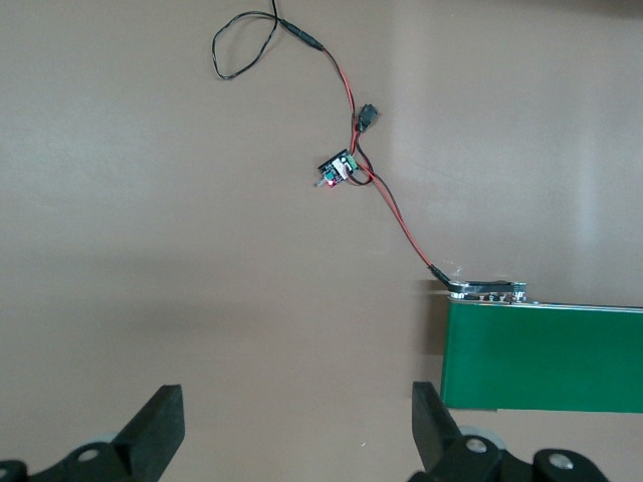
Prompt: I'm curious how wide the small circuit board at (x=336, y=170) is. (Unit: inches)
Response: 1.4

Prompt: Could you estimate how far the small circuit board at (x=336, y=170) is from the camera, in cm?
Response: 55.9

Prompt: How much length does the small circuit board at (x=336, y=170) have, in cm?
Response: 6.3

